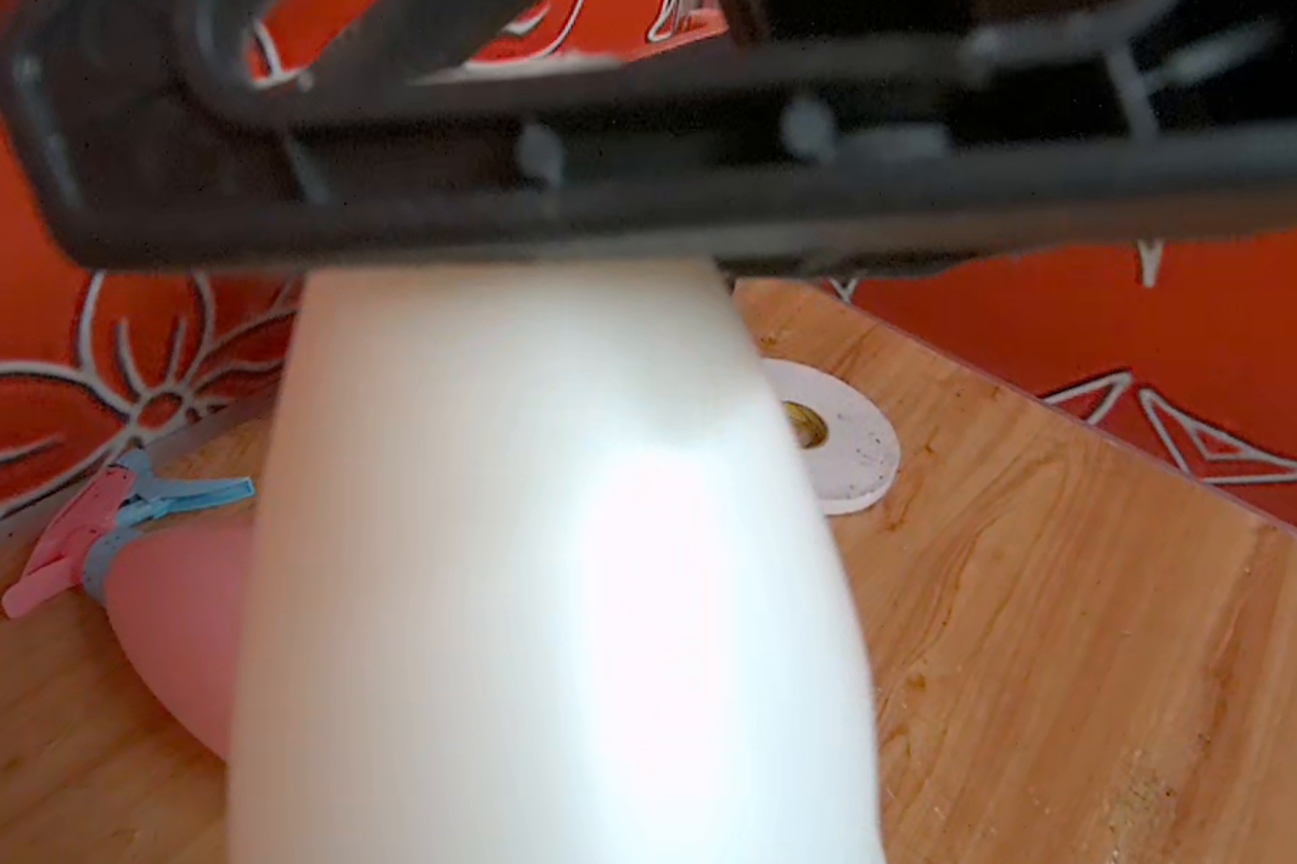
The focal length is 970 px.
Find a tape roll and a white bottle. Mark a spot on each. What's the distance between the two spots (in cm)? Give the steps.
Tape roll: pixel (845, 432), depth ~ 55.9 cm
White bottle: pixel (568, 851), depth ~ 6.4 cm
Offset in the image plane ~ 15.4 cm
Depth offset = 55.9 - 6.4 = 49.5 cm
Straight-line distance = sqrt(offset in the image plane**2 + depth offset**2) = sqrt(15.4**2 + 49.5**2) = 51.8 cm
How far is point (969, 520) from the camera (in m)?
0.527
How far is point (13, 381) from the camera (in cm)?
43.3
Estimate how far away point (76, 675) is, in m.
0.378
